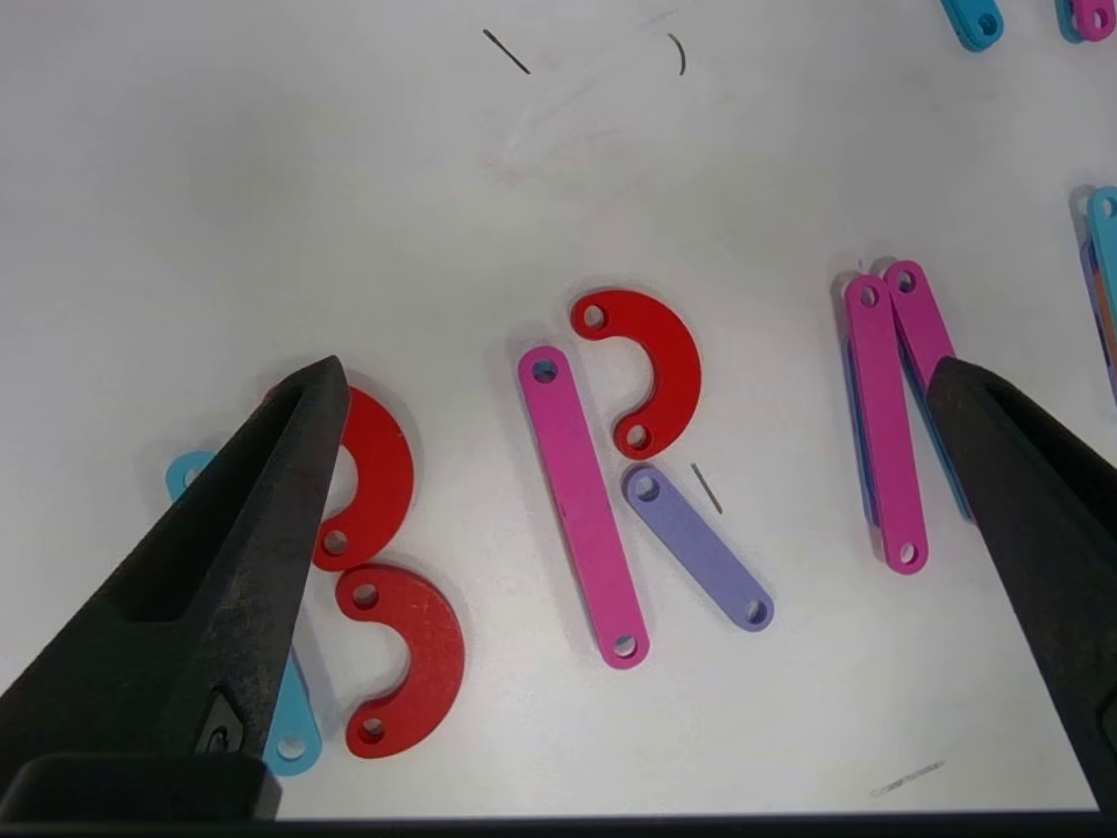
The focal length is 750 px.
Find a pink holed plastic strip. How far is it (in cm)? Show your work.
Position in the image: (868, 300)
Edge pixels: (864, 276), (907, 574)
Apparent span = sqrt((907 - 864)^2 + (574 - 276)^2) = 301 px
True span: about 13.1 cm
Depth = focal length * true span / apparent span = 750 * 13.1 / 301 = 32.6 cm
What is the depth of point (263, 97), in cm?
27.2
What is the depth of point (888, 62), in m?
0.331
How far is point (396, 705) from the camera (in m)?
0.277
